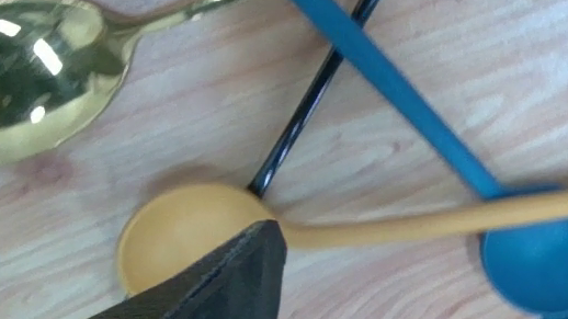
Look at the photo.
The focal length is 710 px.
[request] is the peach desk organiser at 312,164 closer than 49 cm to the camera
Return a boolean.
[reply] I can't tell, because I don't see any peach desk organiser.
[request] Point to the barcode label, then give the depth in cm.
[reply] No barcode label in view, so I can't say.
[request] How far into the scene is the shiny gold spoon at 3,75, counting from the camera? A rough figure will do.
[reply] 18 cm
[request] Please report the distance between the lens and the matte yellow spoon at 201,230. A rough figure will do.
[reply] 21 cm
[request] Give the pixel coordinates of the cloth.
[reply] The camera can't see the cloth from here.
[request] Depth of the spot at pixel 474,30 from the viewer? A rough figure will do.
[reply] 20 cm
